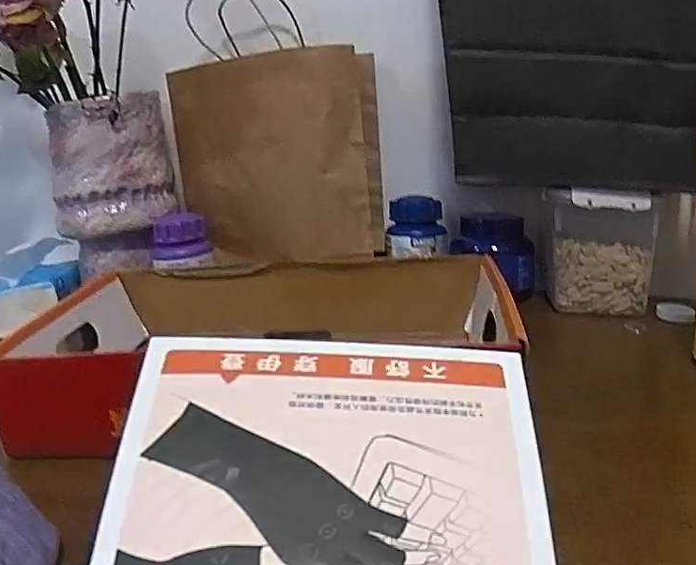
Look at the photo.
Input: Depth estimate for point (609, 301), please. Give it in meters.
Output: 0.641 m.
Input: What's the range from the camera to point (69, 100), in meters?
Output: 0.654 m.
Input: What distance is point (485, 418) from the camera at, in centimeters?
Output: 14.4 cm.
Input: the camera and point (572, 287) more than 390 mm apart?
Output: Yes.
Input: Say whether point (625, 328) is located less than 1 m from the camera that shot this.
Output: Yes.
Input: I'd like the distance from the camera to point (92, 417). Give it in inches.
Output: 15.3 in.
